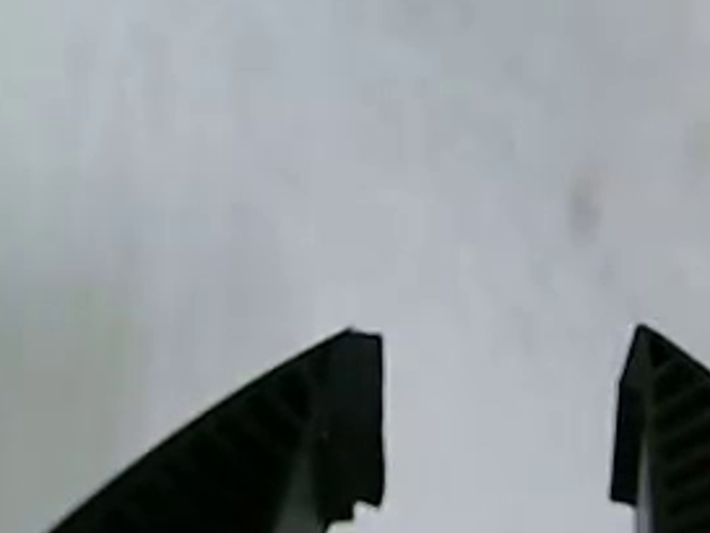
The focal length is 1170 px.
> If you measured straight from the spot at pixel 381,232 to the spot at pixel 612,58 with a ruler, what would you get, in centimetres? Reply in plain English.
Measured in 3D, the distance from the spot at pixel 381,232 to the spot at pixel 612,58 is 6.0 cm.
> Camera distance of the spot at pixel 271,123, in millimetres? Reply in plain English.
The range from the camera to the spot at pixel 271,123 is 250 mm.
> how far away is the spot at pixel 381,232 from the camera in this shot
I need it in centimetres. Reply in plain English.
The camera is separated from the spot at pixel 381,232 by 24.1 cm.
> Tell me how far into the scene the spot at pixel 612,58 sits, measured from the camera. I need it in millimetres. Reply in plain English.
The spot at pixel 612,58 sits 238 mm from the camera.
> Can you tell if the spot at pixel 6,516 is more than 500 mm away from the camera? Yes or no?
no
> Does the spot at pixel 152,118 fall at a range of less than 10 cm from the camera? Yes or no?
no
